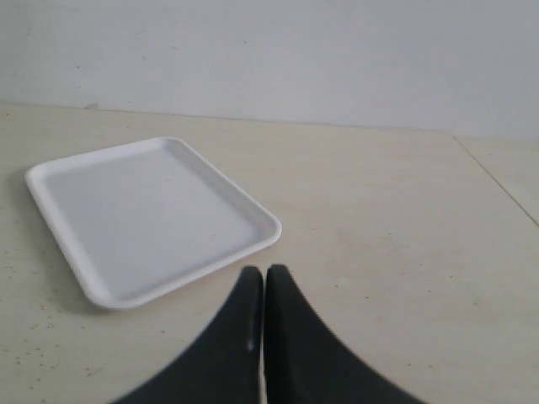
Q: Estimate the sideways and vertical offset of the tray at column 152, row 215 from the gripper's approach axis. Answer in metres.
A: It's 0.120 m to the left and 0.116 m down.
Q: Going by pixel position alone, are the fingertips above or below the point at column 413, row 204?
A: In the photo, the fingertips are below the point at column 413, row 204.
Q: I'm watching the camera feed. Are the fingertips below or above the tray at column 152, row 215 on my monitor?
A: In the frame, the fingertips are below the tray at column 152, row 215.
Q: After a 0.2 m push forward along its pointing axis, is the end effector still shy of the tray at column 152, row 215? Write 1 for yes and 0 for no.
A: 1
